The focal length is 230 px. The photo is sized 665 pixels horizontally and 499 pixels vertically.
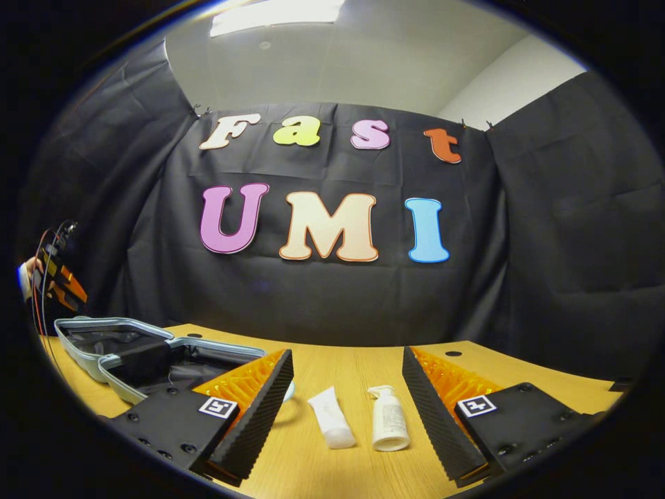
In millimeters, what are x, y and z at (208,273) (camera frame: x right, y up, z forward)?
(-481, -100, 755)

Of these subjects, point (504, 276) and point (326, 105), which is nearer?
point (504, 276)

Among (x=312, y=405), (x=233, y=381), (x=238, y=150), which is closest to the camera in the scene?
(x=233, y=381)

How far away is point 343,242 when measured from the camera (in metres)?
0.801

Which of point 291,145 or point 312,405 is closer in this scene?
point 312,405

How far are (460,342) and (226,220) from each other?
1046 mm

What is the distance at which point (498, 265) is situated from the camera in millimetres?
770

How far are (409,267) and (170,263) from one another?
0.954m

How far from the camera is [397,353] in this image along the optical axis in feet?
1.956

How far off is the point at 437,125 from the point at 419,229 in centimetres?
84.4

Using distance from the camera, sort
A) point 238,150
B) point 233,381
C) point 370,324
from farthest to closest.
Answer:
point 238,150, point 370,324, point 233,381

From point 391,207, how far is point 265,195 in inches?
20.07

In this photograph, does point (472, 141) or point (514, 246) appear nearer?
point (514, 246)

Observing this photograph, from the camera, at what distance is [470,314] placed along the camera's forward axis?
2.386 feet

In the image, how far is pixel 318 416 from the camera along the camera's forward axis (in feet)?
0.766

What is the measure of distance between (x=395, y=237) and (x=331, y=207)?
0.280 m

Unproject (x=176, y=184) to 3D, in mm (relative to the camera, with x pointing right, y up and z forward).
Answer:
(-759, 358, 821)

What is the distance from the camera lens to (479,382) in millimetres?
72

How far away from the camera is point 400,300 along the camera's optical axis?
74.2 centimetres

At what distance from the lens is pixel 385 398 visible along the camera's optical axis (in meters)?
0.273

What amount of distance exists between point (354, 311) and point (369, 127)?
40.23 inches

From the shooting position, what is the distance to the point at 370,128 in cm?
99.8

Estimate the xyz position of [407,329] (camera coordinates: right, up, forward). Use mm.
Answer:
(267, -328, 713)
